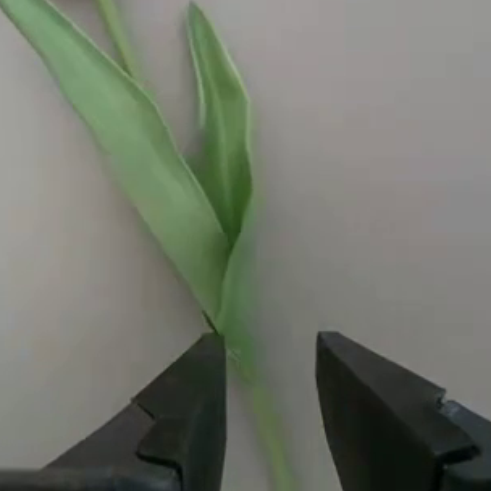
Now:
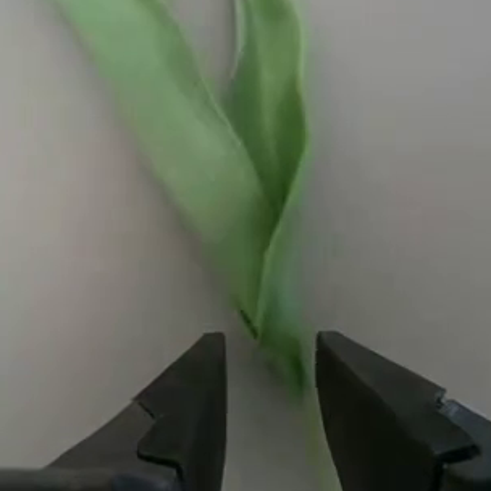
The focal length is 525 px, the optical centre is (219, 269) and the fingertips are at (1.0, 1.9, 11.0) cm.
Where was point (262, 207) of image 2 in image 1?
[220, 238]
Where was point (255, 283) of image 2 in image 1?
[217, 297]
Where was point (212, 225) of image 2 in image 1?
[180, 251]
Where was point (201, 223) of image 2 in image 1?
[171, 250]
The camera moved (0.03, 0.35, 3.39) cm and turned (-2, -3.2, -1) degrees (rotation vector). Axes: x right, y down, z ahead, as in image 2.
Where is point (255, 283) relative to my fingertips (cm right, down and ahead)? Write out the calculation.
Match in image 1: (217, 297)
Lens distortion: too large to triangulate
Depth ~ 11.3 cm
Right of the camera = (x - centre x) * depth / focal length = (255 - 219) * 11.3 / 525 = 0.8 cm
Down from the camera = (y - centre y) * depth / focal length = (283 - 269) * 11.3 / 525 = 0.3 cm
Offset = (right, down, depth) - fingertips = (0.8, 0.3, 11.3) - (1.0, 1.9, 11.0) = (-0.2, -1.6, 0.3) cm
Between the fingers? maybe
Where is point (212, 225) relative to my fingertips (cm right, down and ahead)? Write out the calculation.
Match in image 1: (180, 251)
Lens distortion: small
Without the rotation = (180, 251) rotated by (2, 3.2, 1) degrees = (210, 232)
Shift in y = 232 - 225 = 7 px, too small to triangulate
Depth ~ 11.0 cm
Right of the camera = (x - centre x) * depth / focal length = (212 - 219) * 11.0 / 525 = -0.1 cm
Down from the camera = (y - centre y) * depth / focal length = (225 - 269) * 11.0 / 525 = -0.9 cm
Offset = (right, down, depth) - fingertips = (-0.1, -0.9, 11.0) - (1.0, 1.9, 11.0) = (-1.1, -2.8, 0.0) cm
Between the fingers? no
